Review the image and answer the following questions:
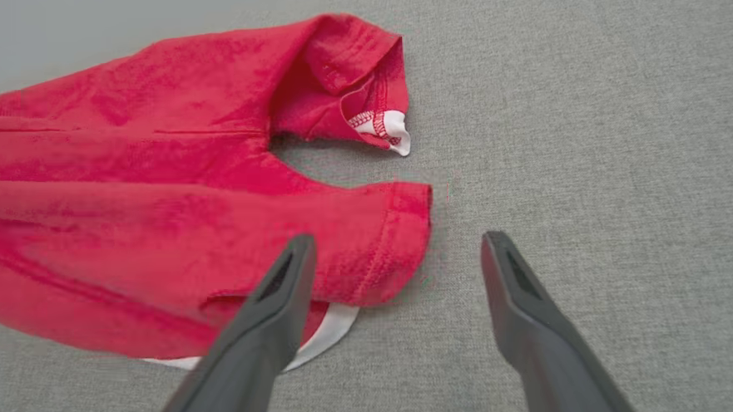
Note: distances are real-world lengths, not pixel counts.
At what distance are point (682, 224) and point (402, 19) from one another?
0.738ft

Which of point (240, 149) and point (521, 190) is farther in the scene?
point (240, 149)

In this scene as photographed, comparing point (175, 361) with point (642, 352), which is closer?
point (642, 352)

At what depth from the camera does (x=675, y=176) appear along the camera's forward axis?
0.554ft

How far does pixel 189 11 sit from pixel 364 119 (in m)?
0.65

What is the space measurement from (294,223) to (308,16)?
230mm

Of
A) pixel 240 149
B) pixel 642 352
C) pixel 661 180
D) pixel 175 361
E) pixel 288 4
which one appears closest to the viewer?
pixel 642 352

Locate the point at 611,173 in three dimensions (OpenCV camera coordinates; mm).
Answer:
(112, -15, 179)

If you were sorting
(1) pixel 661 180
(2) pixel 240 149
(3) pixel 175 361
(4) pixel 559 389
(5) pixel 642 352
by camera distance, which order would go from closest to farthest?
(4) pixel 559 389 < (5) pixel 642 352 < (1) pixel 661 180 < (3) pixel 175 361 < (2) pixel 240 149

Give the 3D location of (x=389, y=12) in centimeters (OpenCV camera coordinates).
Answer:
(1.8, -14.6, 30.8)

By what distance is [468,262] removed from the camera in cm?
17.6

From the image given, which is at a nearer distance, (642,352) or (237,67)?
(642,352)

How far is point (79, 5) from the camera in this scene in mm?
723

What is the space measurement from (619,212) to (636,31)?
4.97 inches

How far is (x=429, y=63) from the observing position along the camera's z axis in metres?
0.26

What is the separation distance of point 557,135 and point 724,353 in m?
0.11

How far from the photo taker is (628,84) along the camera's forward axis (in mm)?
203

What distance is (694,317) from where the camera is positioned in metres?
0.14

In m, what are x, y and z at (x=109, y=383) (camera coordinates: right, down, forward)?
(-0.125, 0.087, 0.205)

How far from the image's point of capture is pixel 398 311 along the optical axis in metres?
0.17

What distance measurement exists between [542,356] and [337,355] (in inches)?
4.67

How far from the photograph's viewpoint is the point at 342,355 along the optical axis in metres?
0.17

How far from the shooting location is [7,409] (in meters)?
0.22
